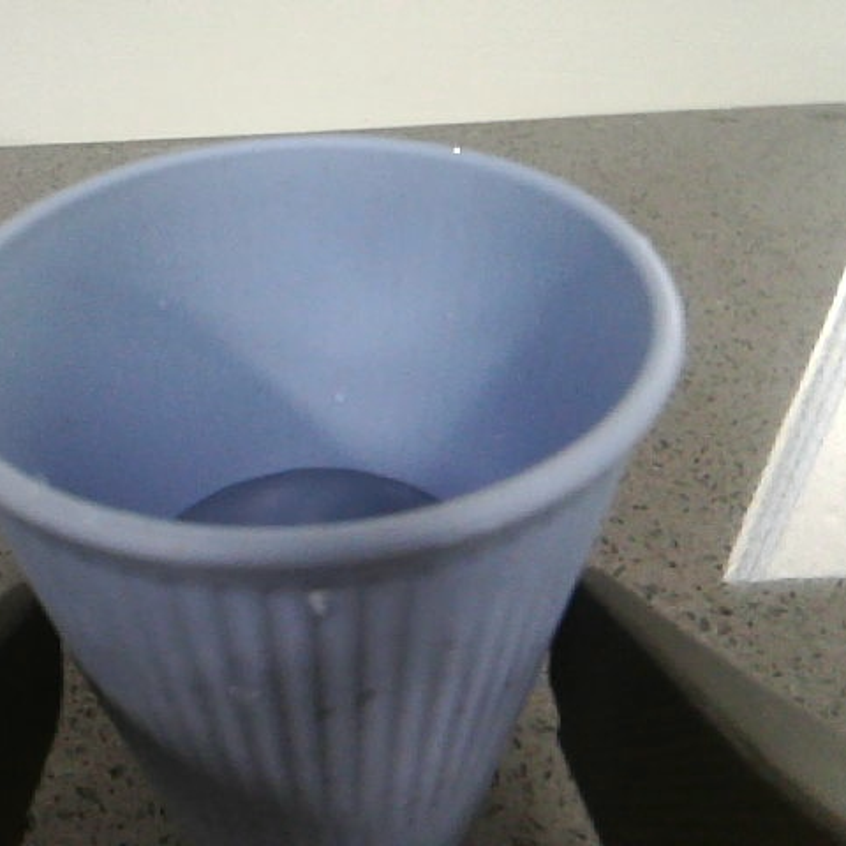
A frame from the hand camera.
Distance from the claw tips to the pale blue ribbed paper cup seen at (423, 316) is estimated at 4.6cm.
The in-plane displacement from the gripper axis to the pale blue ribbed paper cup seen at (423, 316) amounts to 1.4cm to the right and 4.1cm up.
